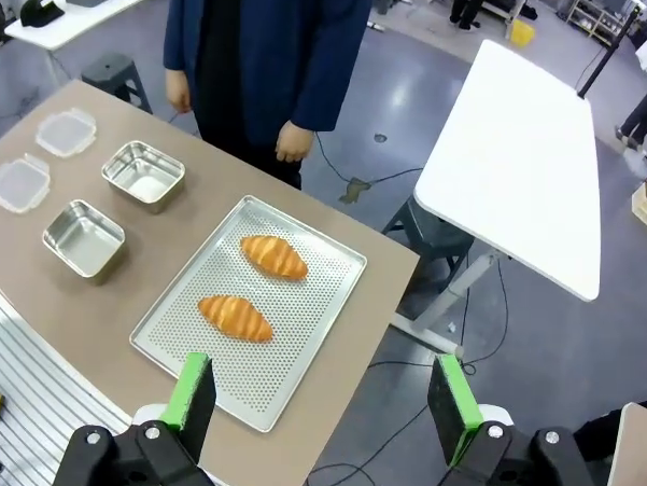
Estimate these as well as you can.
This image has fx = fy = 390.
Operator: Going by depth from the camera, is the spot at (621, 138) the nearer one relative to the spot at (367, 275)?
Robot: No.
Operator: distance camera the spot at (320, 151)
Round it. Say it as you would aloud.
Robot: Two hundred eighteen centimetres.
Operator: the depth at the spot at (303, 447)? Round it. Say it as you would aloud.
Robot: Sixty-one centimetres.
